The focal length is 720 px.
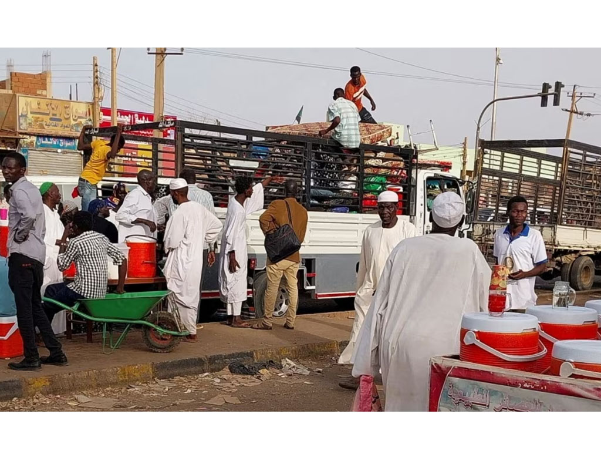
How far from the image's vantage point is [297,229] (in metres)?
8.92

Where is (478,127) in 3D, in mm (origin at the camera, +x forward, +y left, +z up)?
(22594, -5623, 3103)

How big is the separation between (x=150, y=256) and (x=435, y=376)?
235 inches

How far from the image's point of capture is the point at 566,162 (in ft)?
51.8

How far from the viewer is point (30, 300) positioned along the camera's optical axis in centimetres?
616

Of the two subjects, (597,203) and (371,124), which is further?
(597,203)

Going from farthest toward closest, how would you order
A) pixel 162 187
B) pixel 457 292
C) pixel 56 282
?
pixel 162 187
pixel 56 282
pixel 457 292

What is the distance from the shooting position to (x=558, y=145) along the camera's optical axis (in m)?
15.3

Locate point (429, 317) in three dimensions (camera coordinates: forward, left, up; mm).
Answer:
(3715, -669, -477)

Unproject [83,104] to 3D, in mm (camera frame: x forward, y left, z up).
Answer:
(26672, 8104, 4495)

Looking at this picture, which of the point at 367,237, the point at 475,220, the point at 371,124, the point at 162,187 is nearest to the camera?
the point at 367,237

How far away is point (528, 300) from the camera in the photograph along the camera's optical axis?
6.21m

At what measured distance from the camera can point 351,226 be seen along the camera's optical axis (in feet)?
34.9

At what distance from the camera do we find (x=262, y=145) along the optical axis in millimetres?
9711

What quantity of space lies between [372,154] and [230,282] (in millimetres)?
3583

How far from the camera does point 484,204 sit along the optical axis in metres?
16.4

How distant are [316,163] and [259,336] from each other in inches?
120

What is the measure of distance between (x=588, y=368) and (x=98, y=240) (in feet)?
17.2

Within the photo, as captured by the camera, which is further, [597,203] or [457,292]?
[597,203]

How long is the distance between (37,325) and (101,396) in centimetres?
84

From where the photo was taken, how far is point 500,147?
16281 millimetres

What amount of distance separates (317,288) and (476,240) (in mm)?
6891

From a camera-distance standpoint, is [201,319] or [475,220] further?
[475,220]
